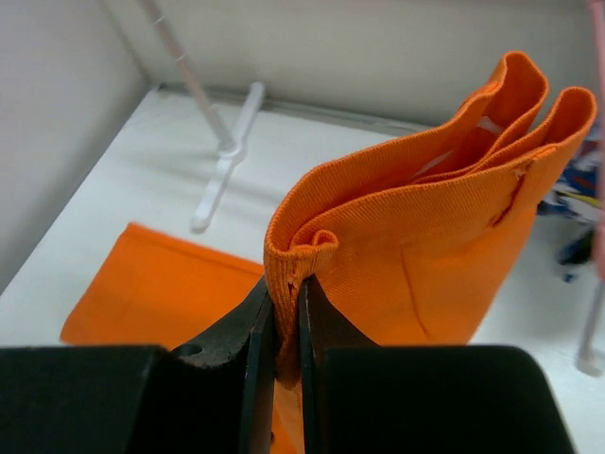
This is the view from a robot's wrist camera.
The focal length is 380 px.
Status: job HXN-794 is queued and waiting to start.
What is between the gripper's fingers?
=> Bunched orange cloth
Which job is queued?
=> HXN-794
I want to know how far the spot at pixel column 416, row 255 is from the camera. (in cm)
=> Roughly 17.2 cm
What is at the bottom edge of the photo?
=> It is a black gripper with two fingers.
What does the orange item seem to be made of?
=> It seems to be made of soft fabric.
